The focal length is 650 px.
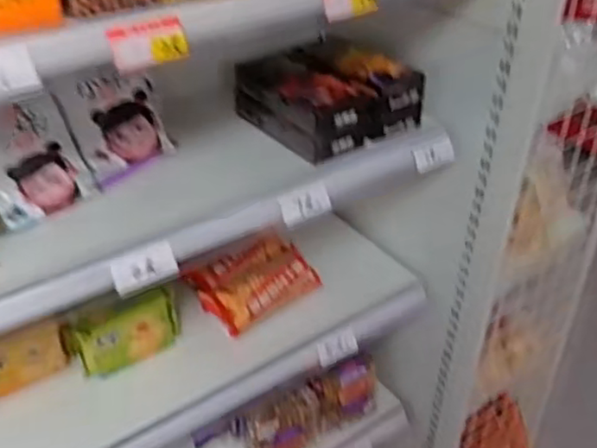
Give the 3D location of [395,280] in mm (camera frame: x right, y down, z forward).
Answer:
(161, 95, 1091)

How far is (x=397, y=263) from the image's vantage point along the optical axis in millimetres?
1078

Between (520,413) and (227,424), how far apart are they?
687 millimetres

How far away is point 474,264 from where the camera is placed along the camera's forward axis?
1.01 metres

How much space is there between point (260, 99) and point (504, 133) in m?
0.33

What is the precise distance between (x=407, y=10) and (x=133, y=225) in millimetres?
470

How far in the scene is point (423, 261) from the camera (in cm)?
105.1

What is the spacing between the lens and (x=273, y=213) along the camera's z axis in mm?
779

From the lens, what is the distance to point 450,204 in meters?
0.98

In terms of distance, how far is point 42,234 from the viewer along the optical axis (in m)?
0.73

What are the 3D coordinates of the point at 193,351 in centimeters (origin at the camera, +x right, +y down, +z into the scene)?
(-16.7, 20.4, 105.2)

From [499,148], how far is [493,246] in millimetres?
191

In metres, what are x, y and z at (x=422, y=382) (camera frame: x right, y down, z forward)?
(0.222, 0.285, 1.182)

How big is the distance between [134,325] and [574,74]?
77.0 cm

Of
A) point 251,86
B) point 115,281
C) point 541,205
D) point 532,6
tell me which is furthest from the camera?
point 541,205

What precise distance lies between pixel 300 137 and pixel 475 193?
0.950 feet

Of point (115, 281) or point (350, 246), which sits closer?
point (115, 281)

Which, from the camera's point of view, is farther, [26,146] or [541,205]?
[541,205]

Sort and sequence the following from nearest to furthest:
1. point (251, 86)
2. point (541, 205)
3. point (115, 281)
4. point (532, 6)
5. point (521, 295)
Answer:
point (115, 281), point (532, 6), point (251, 86), point (541, 205), point (521, 295)

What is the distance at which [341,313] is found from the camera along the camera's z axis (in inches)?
45.10

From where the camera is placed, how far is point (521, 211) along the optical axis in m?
1.01

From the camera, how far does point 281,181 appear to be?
0.81 meters

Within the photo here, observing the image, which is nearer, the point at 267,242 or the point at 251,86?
the point at 251,86
